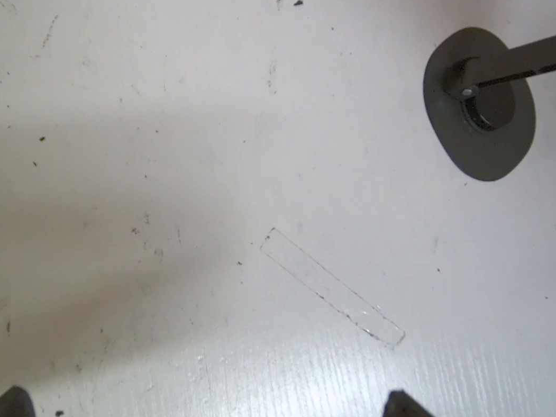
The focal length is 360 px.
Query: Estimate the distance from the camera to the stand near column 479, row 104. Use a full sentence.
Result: Judging by eye, the stand near column 479, row 104 is 22.9 centimetres from the camera.
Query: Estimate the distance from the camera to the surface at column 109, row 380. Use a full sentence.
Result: Judging by eye, the surface at column 109, row 380 is 13.1 centimetres from the camera.
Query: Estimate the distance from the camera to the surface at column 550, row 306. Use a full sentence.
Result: Judging by eye, the surface at column 550, row 306 is 25.3 centimetres from the camera.
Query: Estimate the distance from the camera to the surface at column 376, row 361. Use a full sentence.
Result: Judging by eye, the surface at column 376, row 361 is 19.1 centimetres from the camera.
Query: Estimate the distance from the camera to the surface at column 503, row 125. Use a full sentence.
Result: Judging by eye, the surface at column 503, row 125 is 23.9 centimetres from the camera.
